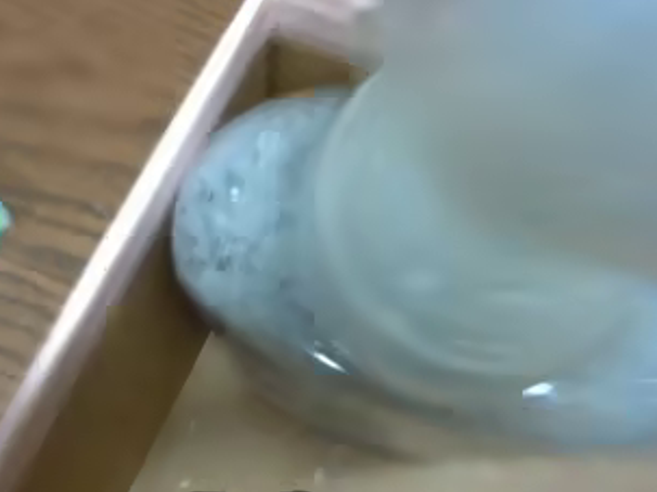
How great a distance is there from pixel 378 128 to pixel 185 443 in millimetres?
125

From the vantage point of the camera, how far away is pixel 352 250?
0.310 ft

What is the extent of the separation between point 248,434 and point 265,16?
0.386 feet

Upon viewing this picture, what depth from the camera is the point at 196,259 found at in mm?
103

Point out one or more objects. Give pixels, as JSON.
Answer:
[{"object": "clear pump bottle", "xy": [504, 215]}]

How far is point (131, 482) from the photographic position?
180 mm

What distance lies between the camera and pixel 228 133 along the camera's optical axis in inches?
4.24

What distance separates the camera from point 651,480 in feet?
0.640

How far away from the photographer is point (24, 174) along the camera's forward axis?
0.691 feet

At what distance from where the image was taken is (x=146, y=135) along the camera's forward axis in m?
0.218

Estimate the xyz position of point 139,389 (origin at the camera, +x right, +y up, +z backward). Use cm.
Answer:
(-3.9, -2.9, -14.0)

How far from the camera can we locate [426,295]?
3.72 inches

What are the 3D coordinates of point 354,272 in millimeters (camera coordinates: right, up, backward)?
(3, -4, -95)

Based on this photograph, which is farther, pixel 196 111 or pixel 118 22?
pixel 118 22

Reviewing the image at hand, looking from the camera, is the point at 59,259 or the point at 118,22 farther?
the point at 118,22

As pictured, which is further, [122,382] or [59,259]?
[59,259]

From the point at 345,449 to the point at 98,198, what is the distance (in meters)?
0.104

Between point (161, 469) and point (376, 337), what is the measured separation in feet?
0.372
